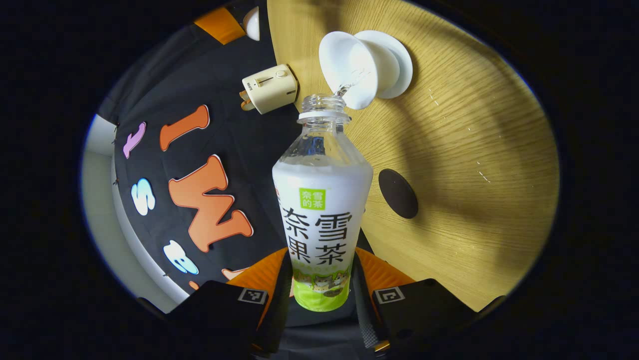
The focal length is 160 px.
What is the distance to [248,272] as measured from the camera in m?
0.087

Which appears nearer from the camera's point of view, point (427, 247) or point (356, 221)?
point (356, 221)

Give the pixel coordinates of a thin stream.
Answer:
[344, 90]

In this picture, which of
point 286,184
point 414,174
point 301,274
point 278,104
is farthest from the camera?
point 278,104

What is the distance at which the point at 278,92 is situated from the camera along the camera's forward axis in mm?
383

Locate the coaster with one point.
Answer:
(397,193)

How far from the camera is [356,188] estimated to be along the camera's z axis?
7.5 cm

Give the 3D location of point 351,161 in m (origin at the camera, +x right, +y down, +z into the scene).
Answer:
(0.015, -0.012, 0.076)

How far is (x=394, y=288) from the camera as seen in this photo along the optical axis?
0.202 feet

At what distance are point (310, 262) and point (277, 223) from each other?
0.485m

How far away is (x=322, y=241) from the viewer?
8.2 cm

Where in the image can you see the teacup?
(357, 67)

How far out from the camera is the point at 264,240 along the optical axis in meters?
0.524

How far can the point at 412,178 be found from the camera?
0.203 metres

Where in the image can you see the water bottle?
(322, 210)

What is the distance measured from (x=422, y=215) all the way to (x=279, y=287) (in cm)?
23.4

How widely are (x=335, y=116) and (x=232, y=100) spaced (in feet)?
2.064

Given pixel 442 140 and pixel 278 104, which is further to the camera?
pixel 278 104

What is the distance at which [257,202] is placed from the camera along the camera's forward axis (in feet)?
1.759

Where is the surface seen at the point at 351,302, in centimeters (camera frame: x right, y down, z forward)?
(16.5, 69.0, 58.0)
